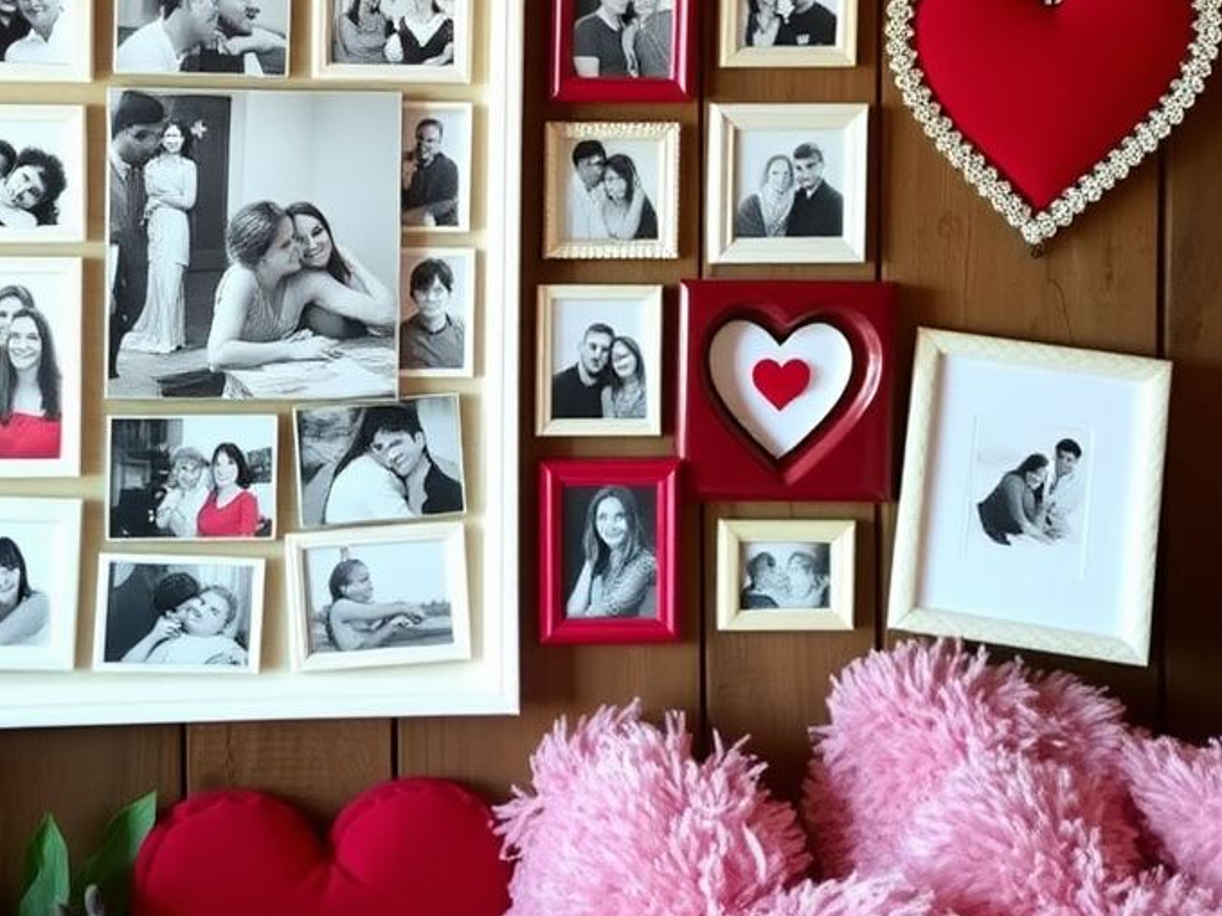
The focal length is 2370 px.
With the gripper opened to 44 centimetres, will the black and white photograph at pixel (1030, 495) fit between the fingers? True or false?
true
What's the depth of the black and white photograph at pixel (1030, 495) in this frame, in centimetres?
I'd estimate 219 centimetres.
